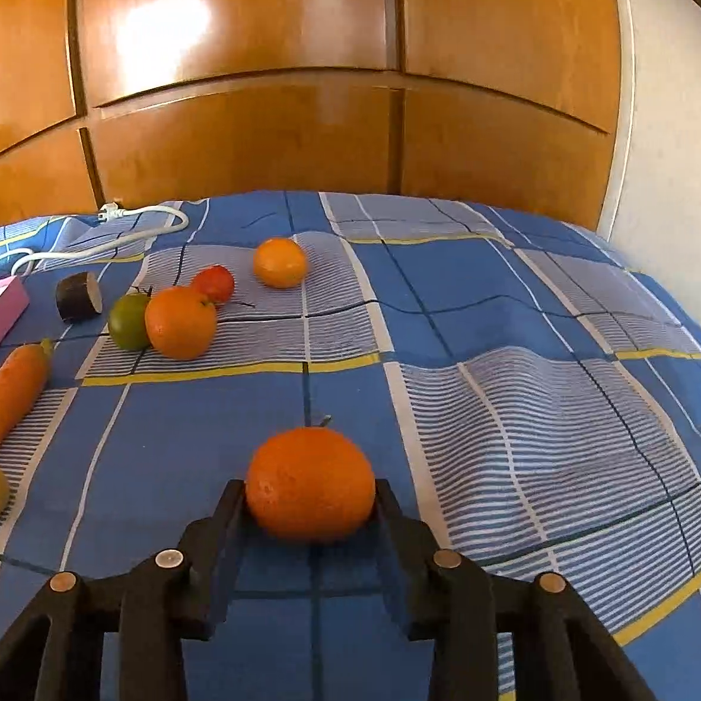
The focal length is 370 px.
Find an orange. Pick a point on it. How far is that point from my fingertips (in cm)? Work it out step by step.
Where the fingertips would meet: at (308, 492), depth ~ 12.9 cm
Orange: at (312, 483), depth ~ 9.4 cm
Forward = object depth - fingertip depth = 9.4 - 12.9 = -3.5 cm
Right of the fingertips ~ 0.1 cm
Down from the fingertips ~ -1.2 cm
Total distance = sqrt(forward**2 + right**2 + down**2) = sqrt((-3.5)**2 + 0.1**2 + (-1.2)**2) = 3.7 cm
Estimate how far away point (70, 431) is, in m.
0.151
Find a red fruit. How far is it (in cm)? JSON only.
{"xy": [214, 284], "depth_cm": 21.1}
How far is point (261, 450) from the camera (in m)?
0.107
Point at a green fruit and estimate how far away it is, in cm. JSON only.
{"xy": [128, 322], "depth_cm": 18.1}
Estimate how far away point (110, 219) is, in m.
0.382
